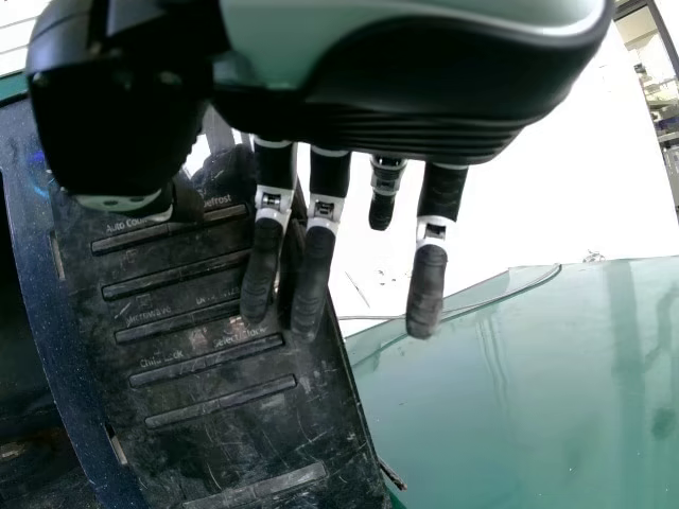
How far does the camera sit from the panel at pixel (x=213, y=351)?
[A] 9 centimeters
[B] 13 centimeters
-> B
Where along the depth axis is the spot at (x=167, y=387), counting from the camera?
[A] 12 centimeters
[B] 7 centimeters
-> A
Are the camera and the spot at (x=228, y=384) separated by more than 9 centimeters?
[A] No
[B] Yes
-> B
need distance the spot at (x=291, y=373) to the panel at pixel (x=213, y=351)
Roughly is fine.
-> 3 centimeters
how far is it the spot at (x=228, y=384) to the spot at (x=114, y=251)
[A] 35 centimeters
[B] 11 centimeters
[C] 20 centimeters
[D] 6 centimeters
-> D
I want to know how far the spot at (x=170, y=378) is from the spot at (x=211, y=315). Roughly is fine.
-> 3 centimeters
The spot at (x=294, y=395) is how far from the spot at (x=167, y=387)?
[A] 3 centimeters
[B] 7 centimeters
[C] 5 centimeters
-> C
